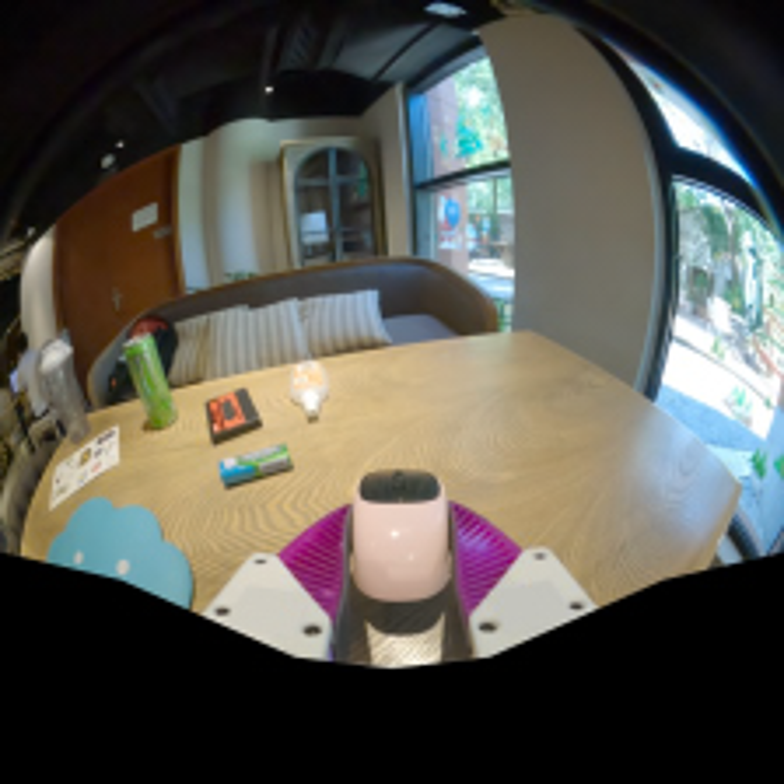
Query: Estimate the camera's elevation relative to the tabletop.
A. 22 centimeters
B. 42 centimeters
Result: A. 22 centimeters
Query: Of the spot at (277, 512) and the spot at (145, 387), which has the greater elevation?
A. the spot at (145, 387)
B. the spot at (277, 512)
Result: A. the spot at (145, 387)
